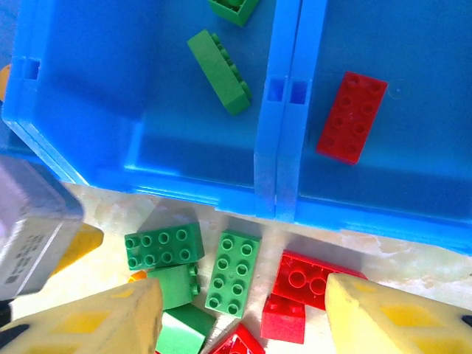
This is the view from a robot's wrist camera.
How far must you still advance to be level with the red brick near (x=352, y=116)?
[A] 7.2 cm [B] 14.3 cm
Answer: B
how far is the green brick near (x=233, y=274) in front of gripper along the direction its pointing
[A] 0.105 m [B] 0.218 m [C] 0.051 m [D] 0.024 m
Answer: A
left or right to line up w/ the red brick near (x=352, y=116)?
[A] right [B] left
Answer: A
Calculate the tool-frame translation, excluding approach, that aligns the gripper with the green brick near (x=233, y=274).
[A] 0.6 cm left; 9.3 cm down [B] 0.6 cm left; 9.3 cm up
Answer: A
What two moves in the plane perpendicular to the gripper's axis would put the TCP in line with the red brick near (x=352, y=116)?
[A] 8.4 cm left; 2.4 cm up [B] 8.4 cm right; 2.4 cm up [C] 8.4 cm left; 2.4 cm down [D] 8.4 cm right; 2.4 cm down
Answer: B
